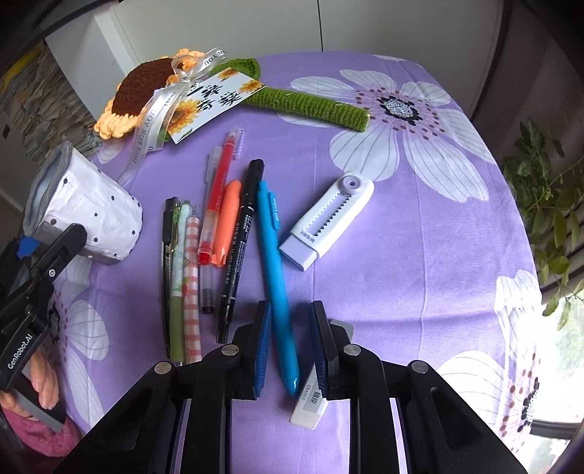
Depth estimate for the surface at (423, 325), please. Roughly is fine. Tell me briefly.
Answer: Along the camera's viewing axis, the surface at (423, 325) is 113 mm out.
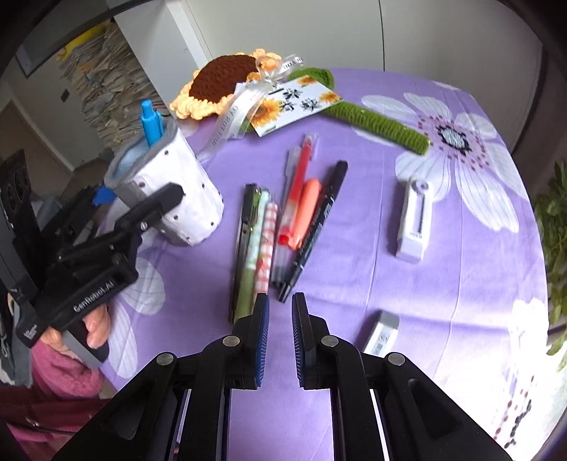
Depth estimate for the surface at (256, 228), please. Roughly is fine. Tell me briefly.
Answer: Along the camera's viewing axis, the surface at (256, 228) is 175 mm out.
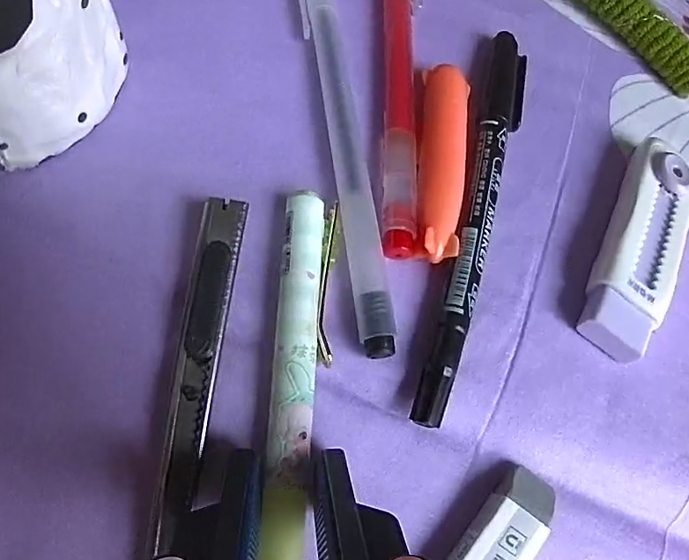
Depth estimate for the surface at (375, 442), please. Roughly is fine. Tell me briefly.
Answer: Along the camera's viewing axis, the surface at (375, 442) is 127 mm out.
